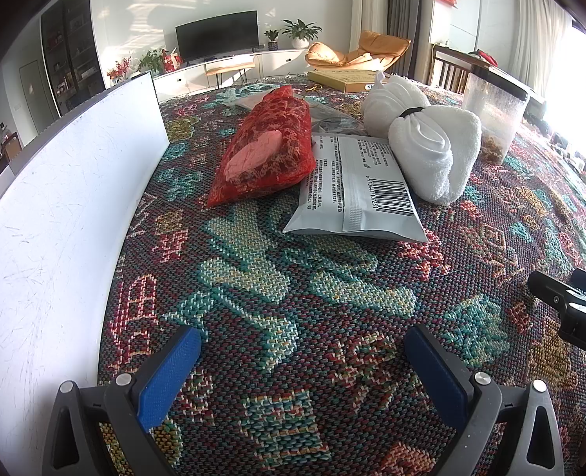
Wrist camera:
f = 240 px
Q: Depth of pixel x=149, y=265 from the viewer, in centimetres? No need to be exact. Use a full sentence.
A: Pixel x=149, y=265 lies at roughly 14 cm from the camera.
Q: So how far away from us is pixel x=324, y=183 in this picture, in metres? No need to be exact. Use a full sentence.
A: In camera coordinates, pixel x=324, y=183 has a depth of 0.15 m.
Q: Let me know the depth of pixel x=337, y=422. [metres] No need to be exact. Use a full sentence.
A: In this image, the depth of pixel x=337, y=422 is roughly 0.08 m.
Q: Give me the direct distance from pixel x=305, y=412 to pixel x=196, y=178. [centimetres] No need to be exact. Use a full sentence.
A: Pixel x=305, y=412 and pixel x=196, y=178 sit about 19 cm from each other.
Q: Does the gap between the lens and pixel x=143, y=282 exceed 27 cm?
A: Nope
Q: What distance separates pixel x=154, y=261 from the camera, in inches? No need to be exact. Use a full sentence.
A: Pixel x=154, y=261 lies at roughly 6 in from the camera.
